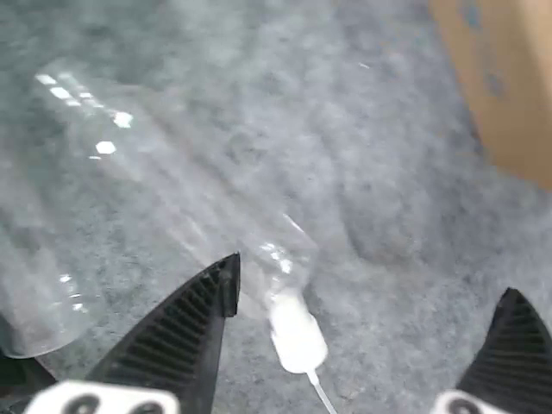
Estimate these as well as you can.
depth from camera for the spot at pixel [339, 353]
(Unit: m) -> 0.200 m.
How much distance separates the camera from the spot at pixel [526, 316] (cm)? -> 9.6 cm.
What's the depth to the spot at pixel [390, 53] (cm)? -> 15.3 cm.
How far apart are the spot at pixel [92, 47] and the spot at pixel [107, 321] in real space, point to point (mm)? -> 124 mm.
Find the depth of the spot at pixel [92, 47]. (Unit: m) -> 0.150 m.
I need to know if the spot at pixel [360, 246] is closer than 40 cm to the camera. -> Yes.
